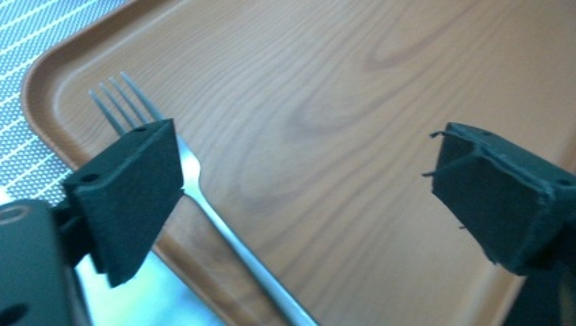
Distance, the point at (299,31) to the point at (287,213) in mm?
118 mm
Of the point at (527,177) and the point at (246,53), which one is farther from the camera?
The point at (246,53)
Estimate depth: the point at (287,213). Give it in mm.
158 mm
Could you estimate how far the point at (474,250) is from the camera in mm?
173 mm
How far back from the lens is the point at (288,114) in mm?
174 mm
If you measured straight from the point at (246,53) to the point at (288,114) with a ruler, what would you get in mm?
47 mm
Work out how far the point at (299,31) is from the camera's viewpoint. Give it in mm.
191 mm
